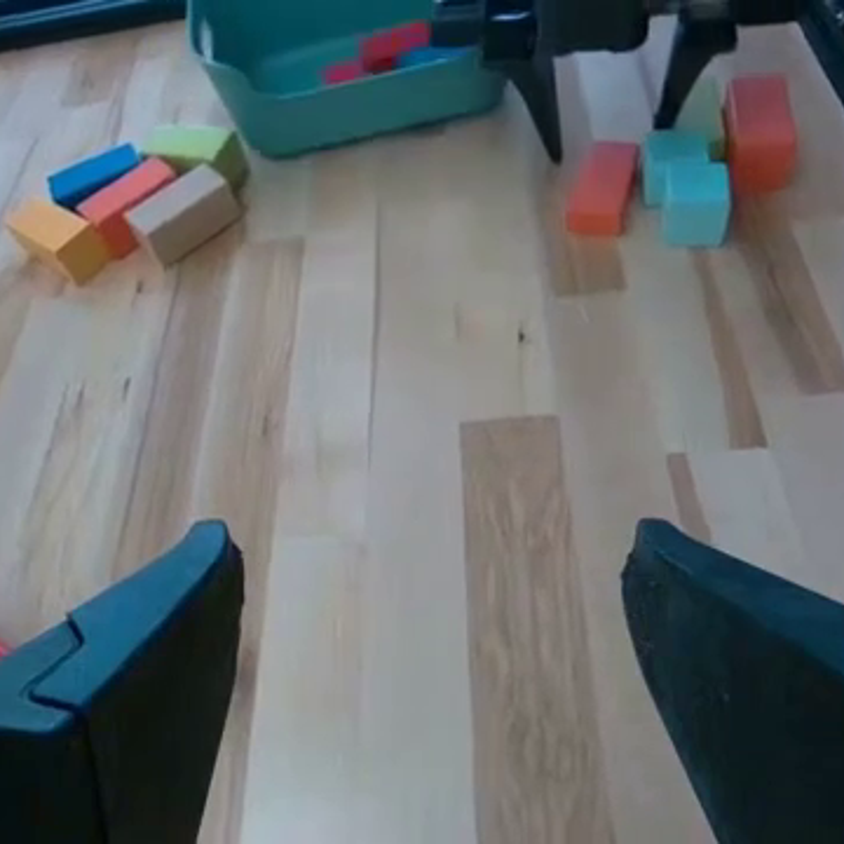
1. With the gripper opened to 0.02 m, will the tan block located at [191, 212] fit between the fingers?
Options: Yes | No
No
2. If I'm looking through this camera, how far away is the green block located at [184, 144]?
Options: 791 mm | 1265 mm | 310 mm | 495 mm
495 mm
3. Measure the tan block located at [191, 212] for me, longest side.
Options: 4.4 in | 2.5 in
2.5 in
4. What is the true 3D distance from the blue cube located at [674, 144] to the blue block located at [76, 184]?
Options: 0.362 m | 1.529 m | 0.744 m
0.362 m
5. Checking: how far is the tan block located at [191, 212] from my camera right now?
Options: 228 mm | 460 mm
460 mm
